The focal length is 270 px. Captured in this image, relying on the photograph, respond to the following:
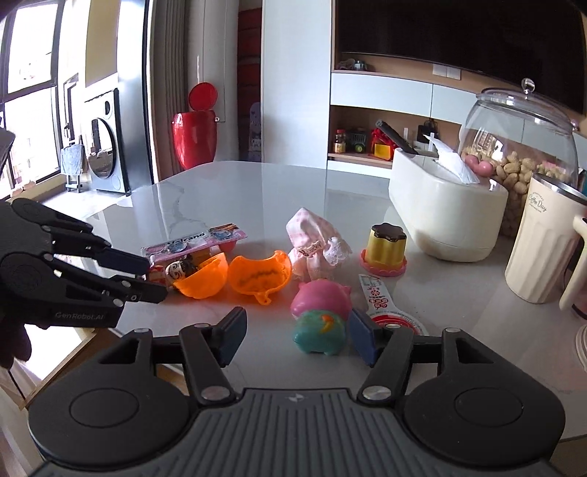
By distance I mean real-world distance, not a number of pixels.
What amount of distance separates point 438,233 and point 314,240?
0.480 feet

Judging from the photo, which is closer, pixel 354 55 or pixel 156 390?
pixel 156 390

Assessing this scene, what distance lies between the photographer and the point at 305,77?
126.5 centimetres

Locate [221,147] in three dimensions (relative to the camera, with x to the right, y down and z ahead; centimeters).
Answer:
(-45.0, -61.5, 149.4)

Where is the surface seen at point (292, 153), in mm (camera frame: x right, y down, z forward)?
(-26, -576, 1536)

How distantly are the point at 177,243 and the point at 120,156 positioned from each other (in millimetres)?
1720

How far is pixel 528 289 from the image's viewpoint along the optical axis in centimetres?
21.6

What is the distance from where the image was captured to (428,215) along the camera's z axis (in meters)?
0.277

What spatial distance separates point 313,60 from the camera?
1.199m

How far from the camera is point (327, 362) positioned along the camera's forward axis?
0.591ft

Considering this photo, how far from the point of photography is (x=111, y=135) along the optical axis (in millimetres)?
1413

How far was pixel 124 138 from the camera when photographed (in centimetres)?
141.6

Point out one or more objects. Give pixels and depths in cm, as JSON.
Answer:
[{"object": "table", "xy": [256, 191], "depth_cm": 48.7}, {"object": "orange capsule halves", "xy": [234, 273], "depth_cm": 24.0}]

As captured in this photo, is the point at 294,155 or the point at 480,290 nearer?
the point at 480,290

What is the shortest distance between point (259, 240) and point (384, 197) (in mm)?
275

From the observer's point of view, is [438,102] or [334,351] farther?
[438,102]

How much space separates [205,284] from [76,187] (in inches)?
97.77

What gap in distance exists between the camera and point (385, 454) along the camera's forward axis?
1.49 inches
